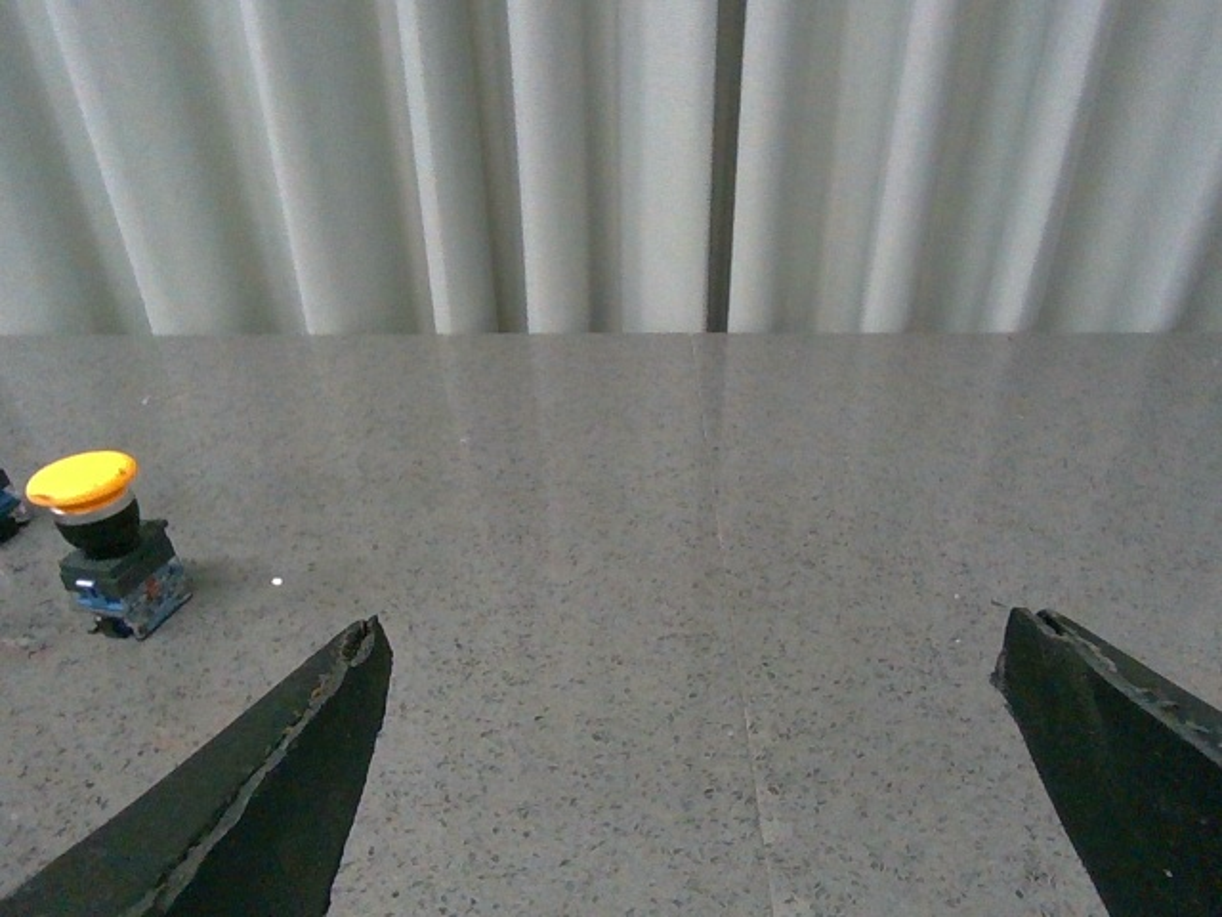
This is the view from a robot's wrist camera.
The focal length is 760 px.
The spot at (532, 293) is 2.7 cm above the floor.
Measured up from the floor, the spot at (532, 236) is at 7.8 cm.
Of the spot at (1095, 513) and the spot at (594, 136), the spot at (594, 136) is higher.
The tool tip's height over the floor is 16.3 cm.
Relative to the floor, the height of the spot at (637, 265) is 5.0 cm.
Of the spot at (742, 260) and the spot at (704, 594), the spot at (742, 260) is higher.
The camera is 23.3 cm above the floor.
